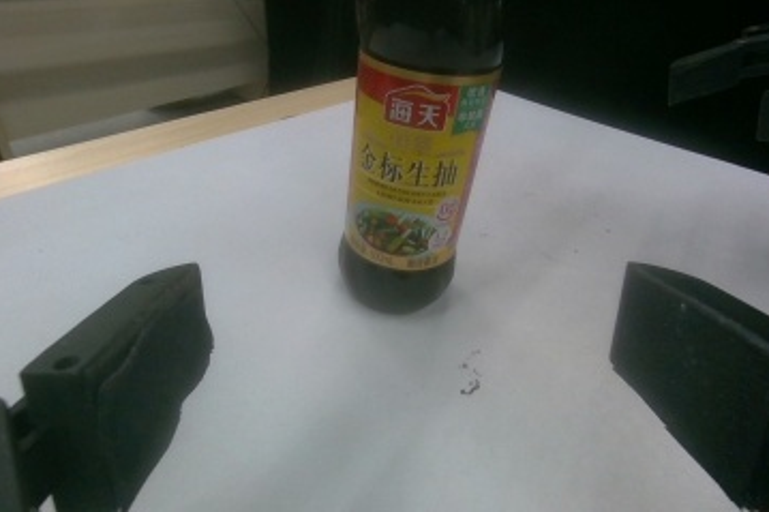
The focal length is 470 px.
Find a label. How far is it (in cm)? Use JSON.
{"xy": [423, 110], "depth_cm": 18.2}
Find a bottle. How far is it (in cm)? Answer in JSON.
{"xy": [431, 37], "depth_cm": 16.6}
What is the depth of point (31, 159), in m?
0.390
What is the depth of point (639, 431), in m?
0.213
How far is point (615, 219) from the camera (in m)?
0.364
